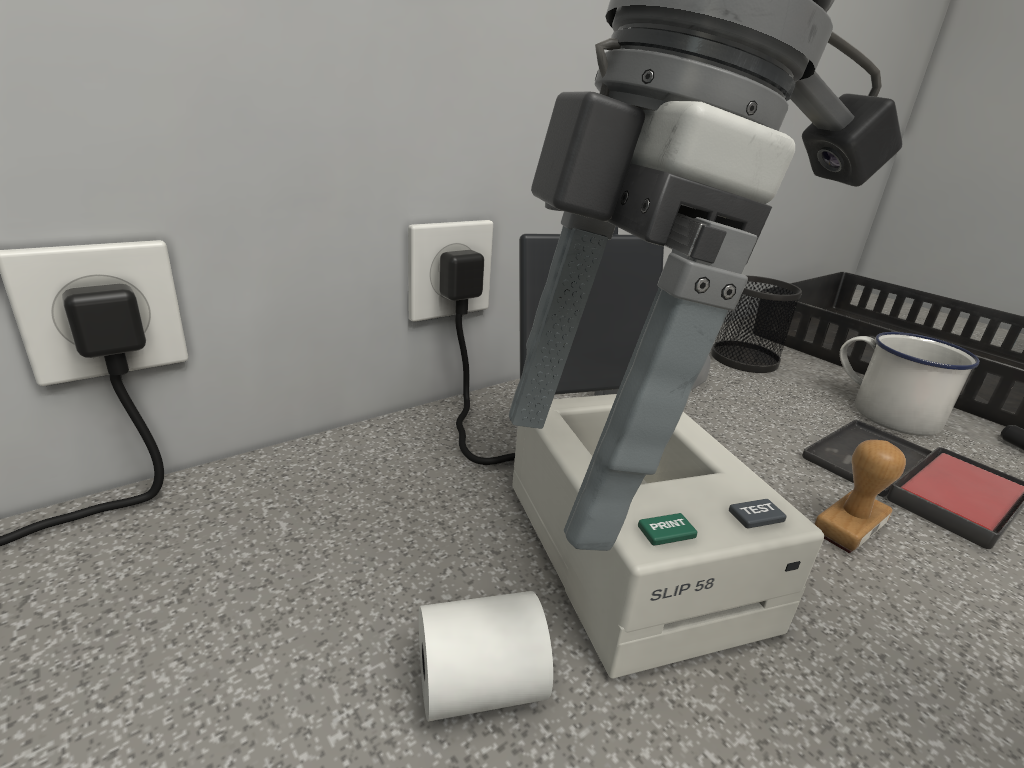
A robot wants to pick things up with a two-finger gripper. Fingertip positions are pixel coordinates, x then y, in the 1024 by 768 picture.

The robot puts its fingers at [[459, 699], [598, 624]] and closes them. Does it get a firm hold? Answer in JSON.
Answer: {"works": false, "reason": "finger_hits_object"}

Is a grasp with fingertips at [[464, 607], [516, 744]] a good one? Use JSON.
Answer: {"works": true}

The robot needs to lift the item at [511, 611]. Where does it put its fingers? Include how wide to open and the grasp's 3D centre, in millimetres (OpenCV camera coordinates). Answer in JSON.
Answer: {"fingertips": [[391, 689], [574, 671]], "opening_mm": 88, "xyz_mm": [-13, 141, 269]}

